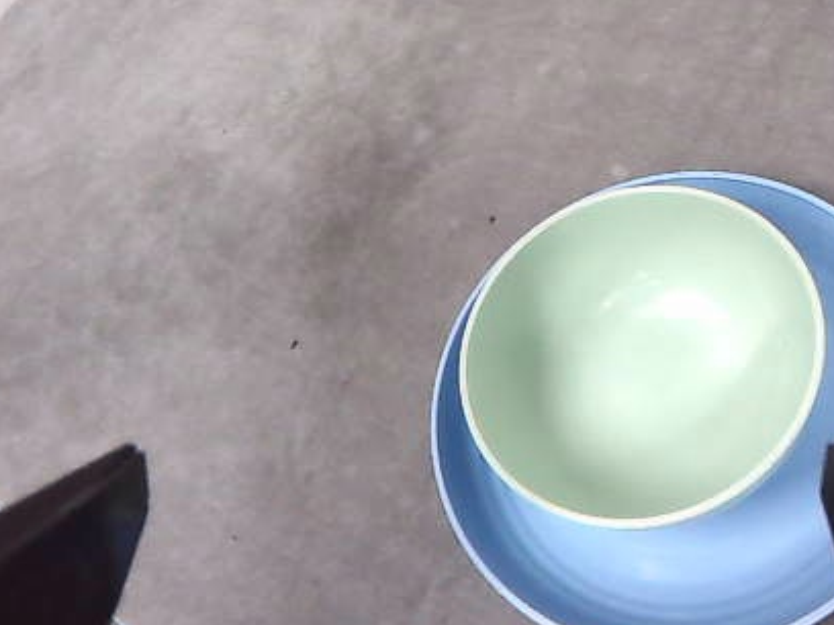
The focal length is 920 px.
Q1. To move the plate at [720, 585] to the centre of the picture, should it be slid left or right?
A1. left

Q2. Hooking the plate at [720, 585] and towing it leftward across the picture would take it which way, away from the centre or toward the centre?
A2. toward the centre

